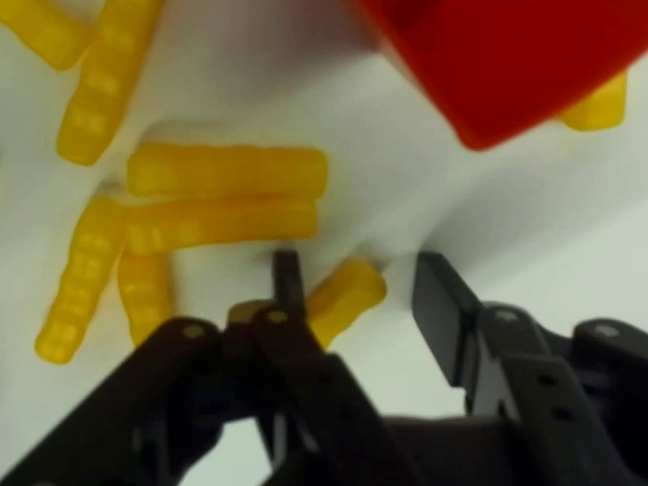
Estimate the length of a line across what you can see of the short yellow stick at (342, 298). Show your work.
True size ≈ 1.5 cm
Edges: (325, 278), (358, 317)
Apparent size = √((358 − 325)² + (317 − 278)²) = 51 px
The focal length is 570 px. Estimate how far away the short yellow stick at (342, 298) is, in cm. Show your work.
Depth = focal length × true size / apparent size = 570 × 1.5 / 51 = 16.8 cm
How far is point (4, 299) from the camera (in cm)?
17.5
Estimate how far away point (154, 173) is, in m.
0.150
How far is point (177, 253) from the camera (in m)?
0.167
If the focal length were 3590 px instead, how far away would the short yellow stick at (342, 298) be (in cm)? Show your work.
Depth = focal length × true size / apparent size = 3590 × 1.5 / 51 = 105.6 cm
